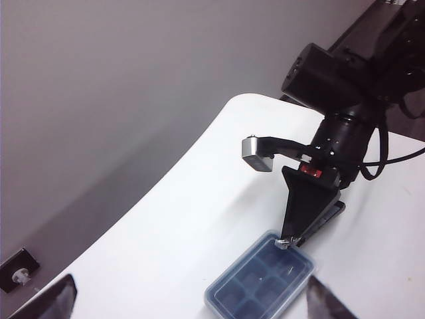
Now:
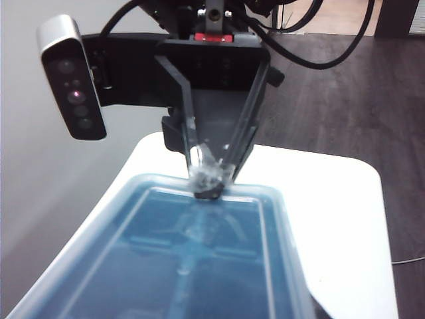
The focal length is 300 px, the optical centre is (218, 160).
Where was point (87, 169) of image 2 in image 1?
[170, 119]
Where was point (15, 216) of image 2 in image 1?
[106, 149]
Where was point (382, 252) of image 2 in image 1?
out of view
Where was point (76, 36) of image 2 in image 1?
moved
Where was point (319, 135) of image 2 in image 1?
[415, 126]
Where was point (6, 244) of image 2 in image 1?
[95, 173]
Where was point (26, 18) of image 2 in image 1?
out of view
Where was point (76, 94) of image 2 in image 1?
moved
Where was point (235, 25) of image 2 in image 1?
moved
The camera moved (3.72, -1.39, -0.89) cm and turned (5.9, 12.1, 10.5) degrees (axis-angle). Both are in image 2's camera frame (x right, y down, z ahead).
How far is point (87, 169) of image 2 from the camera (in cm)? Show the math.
Match in image 1: (170, 119)
Lens distortion: small
Without the rotation = (170, 119) rotated by (-5.9, -12.1, -10.5) degrees = (98, 164)
Parallax in x = 98 - 87 = 11 px
Pixels from centre = 98 - 218 = -120 px
Depth = (focal length * move right - pixels from centre * move ahead) / parallax = (300 * 3.72 - (-120) * (-0.89)) / 11 = (1116 - 106.8) / 11 = 1009.2 / 11 = 91.7 cm
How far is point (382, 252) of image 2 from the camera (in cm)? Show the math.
Match in image 1: out of view, so can't triangulate
Estimated depth ~ 40.2 cm
